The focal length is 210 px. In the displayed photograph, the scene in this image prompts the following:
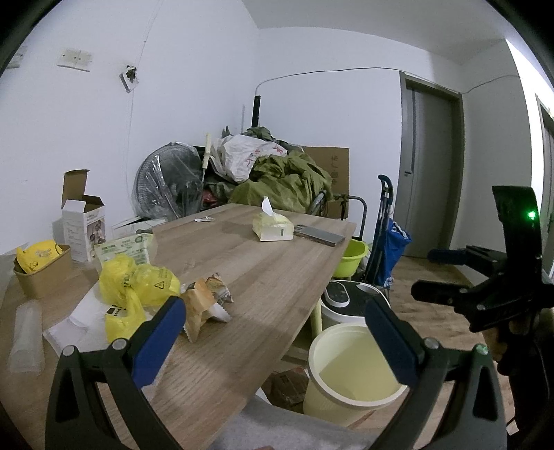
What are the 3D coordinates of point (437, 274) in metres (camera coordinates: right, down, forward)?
(1.914, 0.451, 1.895)

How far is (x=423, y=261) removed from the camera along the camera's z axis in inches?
87.28

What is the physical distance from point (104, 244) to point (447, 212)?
10.097ft

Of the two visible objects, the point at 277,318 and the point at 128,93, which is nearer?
the point at 277,318

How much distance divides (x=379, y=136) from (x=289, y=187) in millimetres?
1534

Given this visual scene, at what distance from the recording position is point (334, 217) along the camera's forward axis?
1656 millimetres

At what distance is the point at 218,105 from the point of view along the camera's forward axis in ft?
4.554

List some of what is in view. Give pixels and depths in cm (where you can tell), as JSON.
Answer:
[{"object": "paper bowl", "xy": [42, 273]}, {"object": "pale yellow bin", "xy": [322, 398]}, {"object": "wooden table", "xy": [270, 270], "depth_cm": 43.3}, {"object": "yellow plastic bag", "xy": [135, 287], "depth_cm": 23.3}, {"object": "opened white box", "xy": [81, 225]}]

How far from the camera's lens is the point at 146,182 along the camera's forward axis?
0.818 meters

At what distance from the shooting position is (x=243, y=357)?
22.0cm

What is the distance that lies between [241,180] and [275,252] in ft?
2.235

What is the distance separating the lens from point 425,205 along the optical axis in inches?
83.30

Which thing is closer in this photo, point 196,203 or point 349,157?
point 196,203

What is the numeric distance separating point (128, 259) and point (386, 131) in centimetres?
235.7

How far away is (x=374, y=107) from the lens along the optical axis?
5.710 feet

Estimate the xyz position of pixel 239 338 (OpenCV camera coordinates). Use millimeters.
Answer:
(-44, 133, 249)

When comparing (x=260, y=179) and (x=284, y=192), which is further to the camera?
(x=260, y=179)

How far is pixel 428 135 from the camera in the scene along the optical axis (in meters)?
1.843
